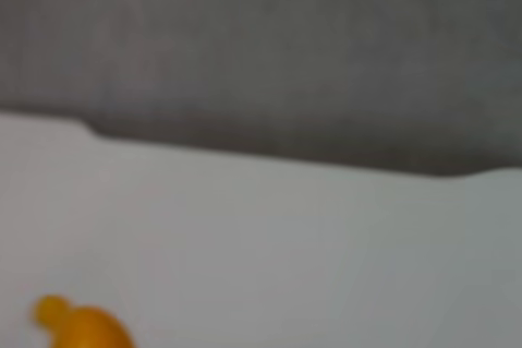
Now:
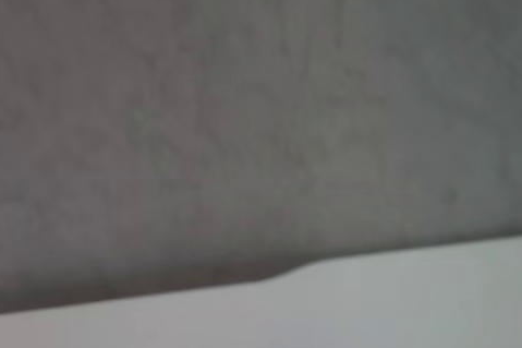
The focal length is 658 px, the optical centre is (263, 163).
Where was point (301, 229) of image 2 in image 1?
[496, 132]
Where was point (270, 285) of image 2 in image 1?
[451, 187]
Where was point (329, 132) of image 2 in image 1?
out of view
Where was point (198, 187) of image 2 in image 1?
[393, 65]
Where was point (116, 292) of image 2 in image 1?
[277, 148]
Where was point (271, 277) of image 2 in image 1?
[446, 171]
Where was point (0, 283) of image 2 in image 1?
[164, 113]
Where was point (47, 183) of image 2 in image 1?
[229, 28]
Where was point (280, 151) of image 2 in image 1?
[502, 46]
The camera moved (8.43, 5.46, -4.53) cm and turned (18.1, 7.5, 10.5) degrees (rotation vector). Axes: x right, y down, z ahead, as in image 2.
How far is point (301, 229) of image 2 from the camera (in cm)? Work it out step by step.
Same point in image 1: (496, 132)
Lens distortion: small
Corrected for the turn = (496, 132) rotated by (-18.1, -7.5, -10.5) degrees = (417, 306)
Disparity in x = 417 − 301 = 116 px
Pixels from centre = 417 − 263 = 154 px
Depth = (focal length × move right − pixels from centre × move ahead) ÷ disparity = (658 × 8.43 − 154 × (-4.53)) ÷ 116 = (5546.94 − (-697.62)) ÷ 116 = 6244.56 ÷ 116 = 53.8 cm
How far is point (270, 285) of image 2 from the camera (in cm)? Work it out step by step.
Same point in image 1: (451, 187)
Lens distortion: small
Corrected for the turn = (451, 187) rotated by (-18.1, -7.5, -10.5) degrees = (389, 371)
Disparity in x = 389 − 270 = 119 px
Pixels from centre = 389 − 263 = 126 px
Depth = (focal length × move right − pixels from centre × move ahead) ÷ disparity = (658 × 8.43 − 126 × (-4.53)) ÷ 119 = (5546.94 − (-570.78)) ÷ 119 = 6117.72 ÷ 119 = 51.4 cm
